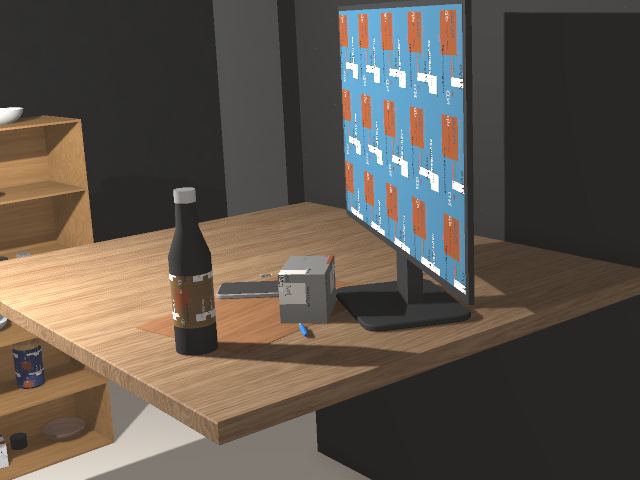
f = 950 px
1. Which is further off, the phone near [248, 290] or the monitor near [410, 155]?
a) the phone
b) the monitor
a
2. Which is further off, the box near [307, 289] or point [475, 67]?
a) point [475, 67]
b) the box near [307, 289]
a
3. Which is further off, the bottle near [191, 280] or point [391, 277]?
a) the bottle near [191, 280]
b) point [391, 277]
b
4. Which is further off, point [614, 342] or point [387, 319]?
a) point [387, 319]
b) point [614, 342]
b
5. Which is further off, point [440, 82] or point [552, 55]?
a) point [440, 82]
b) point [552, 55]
b
